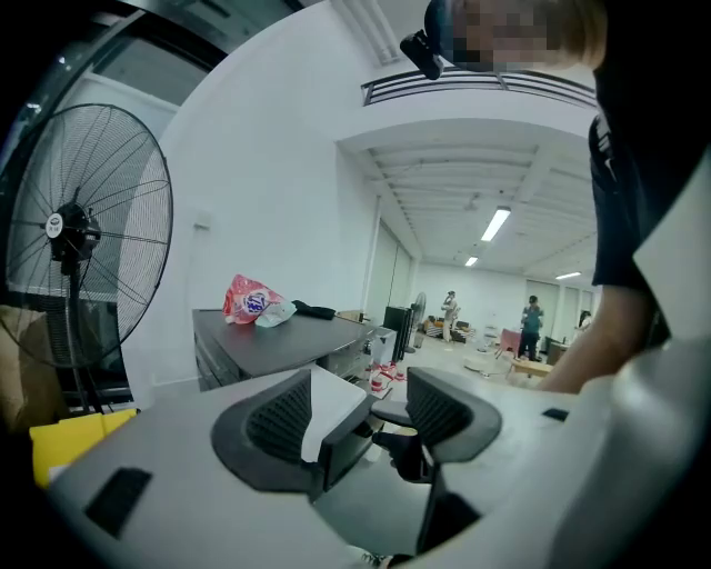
Could you tell me how far apart the drawer at (347, 357) and point (377, 283) really are? Around 9.1 feet.
Depth of the drawer at (347, 357) from the viewer? It's roughly 1.7 feet from the lens.
Depth comparison between point (480, 261) and point (454, 405): which is farther? It's point (480, 261).
Looking at this photo, what's the depth of point (473, 346)? 13.7 feet or so.
